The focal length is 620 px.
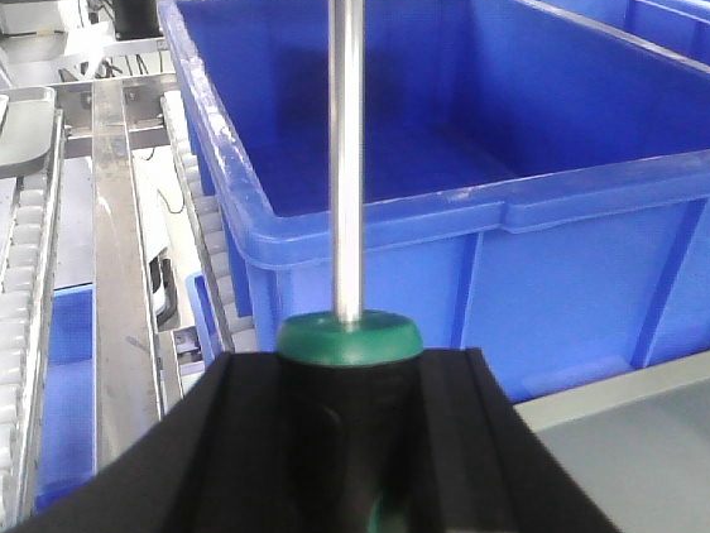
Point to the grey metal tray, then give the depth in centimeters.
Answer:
[679,466], 36.5 centimeters

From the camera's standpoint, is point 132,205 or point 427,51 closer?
point 132,205

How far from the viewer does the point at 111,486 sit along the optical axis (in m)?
0.07

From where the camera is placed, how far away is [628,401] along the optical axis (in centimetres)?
40.1

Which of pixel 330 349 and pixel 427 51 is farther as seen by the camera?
pixel 427 51

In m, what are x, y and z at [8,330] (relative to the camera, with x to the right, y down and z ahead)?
(-0.268, 0.049, 0.486)

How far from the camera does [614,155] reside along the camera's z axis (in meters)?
0.52

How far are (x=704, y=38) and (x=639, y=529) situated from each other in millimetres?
493

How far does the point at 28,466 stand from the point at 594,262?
1.168ft

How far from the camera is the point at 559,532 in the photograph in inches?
2.76

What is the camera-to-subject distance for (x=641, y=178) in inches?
11.89

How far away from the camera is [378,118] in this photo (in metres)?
0.75

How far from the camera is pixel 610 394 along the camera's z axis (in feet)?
1.30

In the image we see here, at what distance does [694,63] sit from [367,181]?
0.32 m

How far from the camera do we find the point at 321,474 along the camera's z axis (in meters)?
0.10

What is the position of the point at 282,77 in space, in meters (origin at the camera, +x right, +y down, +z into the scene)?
(-0.081, -0.212, 0.692)

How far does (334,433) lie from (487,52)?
2.148ft

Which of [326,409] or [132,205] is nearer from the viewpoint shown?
[326,409]
